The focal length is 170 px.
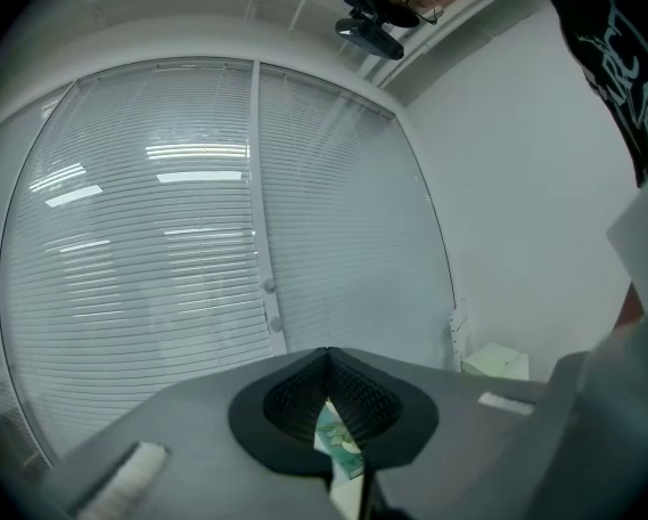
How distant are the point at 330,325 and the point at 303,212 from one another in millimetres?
400

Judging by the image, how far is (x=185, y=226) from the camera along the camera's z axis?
424mm

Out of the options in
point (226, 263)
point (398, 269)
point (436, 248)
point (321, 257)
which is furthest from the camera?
point (436, 248)

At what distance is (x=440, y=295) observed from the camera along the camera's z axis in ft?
2.796

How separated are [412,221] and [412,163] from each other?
0.495 metres

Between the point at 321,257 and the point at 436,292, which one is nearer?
the point at 321,257

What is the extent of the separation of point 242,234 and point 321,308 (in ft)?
1.119

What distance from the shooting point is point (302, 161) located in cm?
63.4

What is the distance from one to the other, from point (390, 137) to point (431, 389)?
1.323m

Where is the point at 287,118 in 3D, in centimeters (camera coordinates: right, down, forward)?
(-17.0, -64.0, 65.1)

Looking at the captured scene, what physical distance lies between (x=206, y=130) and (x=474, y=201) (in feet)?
4.615

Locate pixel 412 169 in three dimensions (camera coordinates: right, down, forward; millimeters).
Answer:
(581, -610, 991)

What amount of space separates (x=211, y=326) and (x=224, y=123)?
0.725 m

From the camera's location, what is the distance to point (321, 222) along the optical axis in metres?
0.615

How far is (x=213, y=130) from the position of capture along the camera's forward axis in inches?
19.86

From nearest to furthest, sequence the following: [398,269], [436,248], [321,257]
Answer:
[321,257] → [398,269] → [436,248]

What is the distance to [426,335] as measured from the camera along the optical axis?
2.457 feet

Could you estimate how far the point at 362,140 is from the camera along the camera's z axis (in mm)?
827

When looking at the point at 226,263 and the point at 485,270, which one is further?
the point at 485,270

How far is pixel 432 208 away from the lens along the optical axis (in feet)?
3.254

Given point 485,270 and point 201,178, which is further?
point 485,270

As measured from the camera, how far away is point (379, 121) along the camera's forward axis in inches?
38.08

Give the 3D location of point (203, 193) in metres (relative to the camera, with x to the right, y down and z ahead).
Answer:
(-0.374, -0.208, 0.460)
